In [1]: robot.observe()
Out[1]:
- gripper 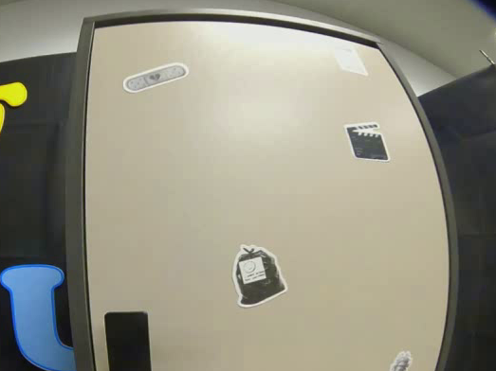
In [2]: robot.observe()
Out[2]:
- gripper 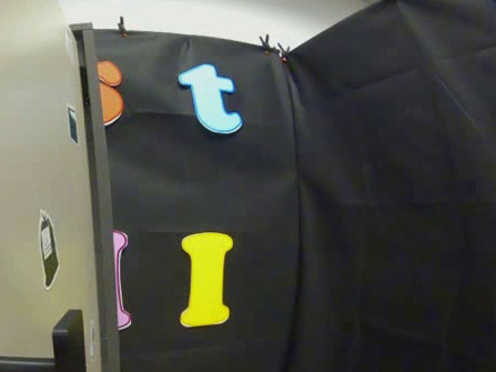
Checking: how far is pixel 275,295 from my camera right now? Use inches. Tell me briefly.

Its depth is about 42.8 in.

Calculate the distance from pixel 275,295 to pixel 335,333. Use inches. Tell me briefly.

I'd say 9.3 in.

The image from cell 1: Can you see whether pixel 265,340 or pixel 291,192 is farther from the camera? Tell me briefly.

My answer is pixel 291,192.

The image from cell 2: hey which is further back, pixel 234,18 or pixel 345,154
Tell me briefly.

Pixel 234,18 is farther.

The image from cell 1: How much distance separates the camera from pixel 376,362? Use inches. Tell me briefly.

About 9.1 in.

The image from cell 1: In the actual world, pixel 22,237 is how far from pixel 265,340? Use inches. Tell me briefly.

Around 24.8 in, point to point.

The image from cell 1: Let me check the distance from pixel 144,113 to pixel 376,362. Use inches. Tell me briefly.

roughly 13.0 in

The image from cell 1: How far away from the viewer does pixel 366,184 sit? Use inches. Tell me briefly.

I'd say 11.0 in.

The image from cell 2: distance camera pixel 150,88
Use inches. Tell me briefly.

It's about 40.5 in away.

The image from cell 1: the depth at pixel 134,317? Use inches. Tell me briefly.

About 7.6 in.

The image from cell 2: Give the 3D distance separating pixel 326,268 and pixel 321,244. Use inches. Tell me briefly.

I'd say 3.2 in.

